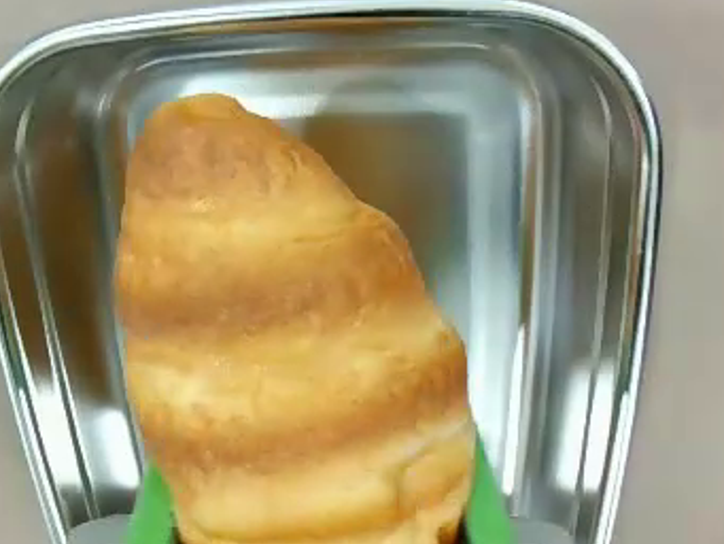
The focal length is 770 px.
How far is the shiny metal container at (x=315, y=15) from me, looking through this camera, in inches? 4.8in
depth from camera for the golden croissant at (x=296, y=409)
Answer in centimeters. 10.2cm
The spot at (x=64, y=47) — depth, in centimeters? 12.2cm
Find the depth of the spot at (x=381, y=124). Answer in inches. 7.0in
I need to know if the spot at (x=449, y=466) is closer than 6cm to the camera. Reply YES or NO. NO
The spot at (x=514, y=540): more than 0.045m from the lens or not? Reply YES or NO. YES
